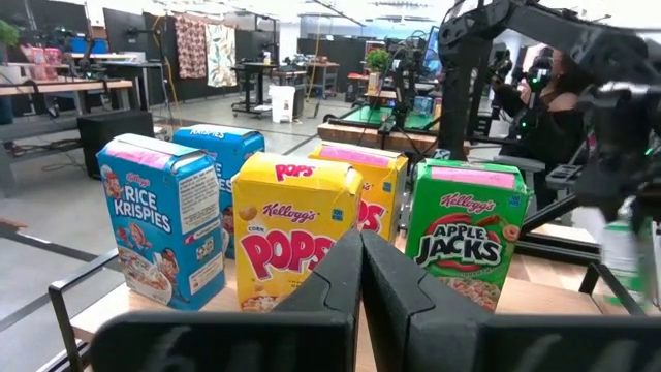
Identify the one closer to the camera: the surface at (84, 24) or the surface at (150, 187).
=> Closer: the surface at (150, 187)
Would you say the surface at (182, 202) lies more than 10 centimeters from where the camera is?
=> yep
Range to the surface at (19, 301) in centimetres?
=> Close to 157.8 centimeters.
What depth does the camera see the surface at (275, 266) at in centimetres?
=> It's roughly 21.8 centimeters from the lens.
How much farther than the surface at (398, 266) is the surface at (253, 270) from the camera in centimetres?
=> by 14.4 centimeters
Give an estimate of the distance between the surface at (19, 301) and the surface at (84, 24). In centimetres, please.
=> Roughly 314.0 centimeters.
